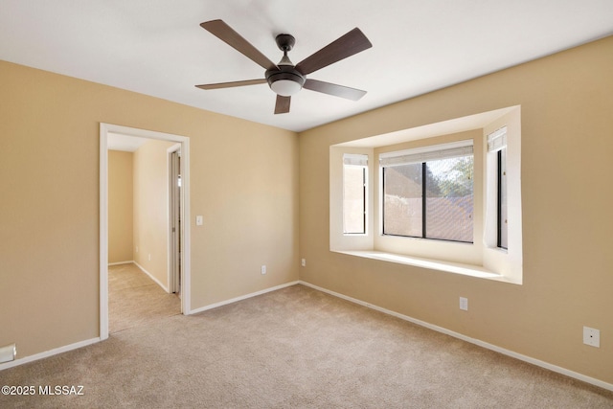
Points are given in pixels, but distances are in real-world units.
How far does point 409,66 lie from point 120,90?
9.57 ft

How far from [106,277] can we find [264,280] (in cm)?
200

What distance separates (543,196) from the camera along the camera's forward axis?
7.24 ft

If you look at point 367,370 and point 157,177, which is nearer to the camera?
point 367,370

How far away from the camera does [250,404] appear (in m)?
1.81

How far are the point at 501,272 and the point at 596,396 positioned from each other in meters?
1.06

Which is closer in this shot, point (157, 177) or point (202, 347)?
point (202, 347)

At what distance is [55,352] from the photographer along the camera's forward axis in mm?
2406

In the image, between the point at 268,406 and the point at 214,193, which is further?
the point at 214,193

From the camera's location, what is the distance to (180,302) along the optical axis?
3674 millimetres

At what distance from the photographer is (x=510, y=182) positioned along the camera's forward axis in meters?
2.56

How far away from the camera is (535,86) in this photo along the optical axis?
2238 millimetres

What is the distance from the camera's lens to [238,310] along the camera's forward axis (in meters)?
3.38

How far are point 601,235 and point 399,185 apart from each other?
7.26 feet

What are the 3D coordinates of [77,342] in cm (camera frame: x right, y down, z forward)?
(-220, 132, 252)

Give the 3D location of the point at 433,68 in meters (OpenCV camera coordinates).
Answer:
(1.15, -1.23, 2.38)

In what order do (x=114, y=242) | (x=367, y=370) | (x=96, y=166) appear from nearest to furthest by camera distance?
(x=367, y=370)
(x=96, y=166)
(x=114, y=242)

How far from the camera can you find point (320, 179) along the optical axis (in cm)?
421

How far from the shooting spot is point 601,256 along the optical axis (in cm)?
197

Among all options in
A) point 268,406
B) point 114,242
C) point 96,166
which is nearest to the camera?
point 268,406

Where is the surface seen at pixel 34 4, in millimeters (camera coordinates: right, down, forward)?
(-1652, -1218, 1604)

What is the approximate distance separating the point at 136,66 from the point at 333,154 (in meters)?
2.64

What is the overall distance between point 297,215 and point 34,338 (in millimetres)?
3312
